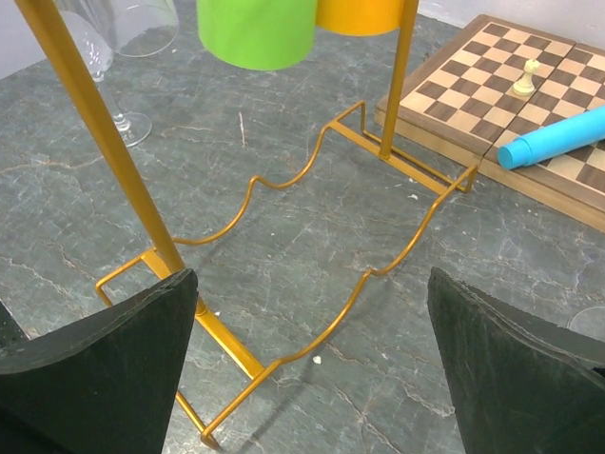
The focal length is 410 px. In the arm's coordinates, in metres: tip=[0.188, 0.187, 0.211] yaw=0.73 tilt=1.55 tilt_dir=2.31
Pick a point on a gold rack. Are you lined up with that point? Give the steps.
Gold rack: at (365, 140)
Spot straight below the gripper: (324, 420)
Gap right in the picture: about 0.051 m
Gap up in the picture: about 0.291 m
Picture right, in the arm's axes = (cos(yaw), sin(yaw)) = (cos(0.73), sin(0.73)) = (0.745, 0.667)
Picture up, in the arm's axes = (-sin(yaw), cos(yaw)) = (-0.667, 0.745)
Move = gap right * picture right + gap up * picture up = 0.051 * (0.745, 0.667) + 0.291 * (-0.667, 0.745) = (-0.156, 0.251) m
Goal = tip + move = (0.188, 0.187) + (-0.156, 0.251) = (0.032, 0.438) m
Distance to move = sqrt((-0.156)^2 + 0.251^2) = 0.296 m
Lined up (within 0.02 m)? 0.296 >= 0.02, so no
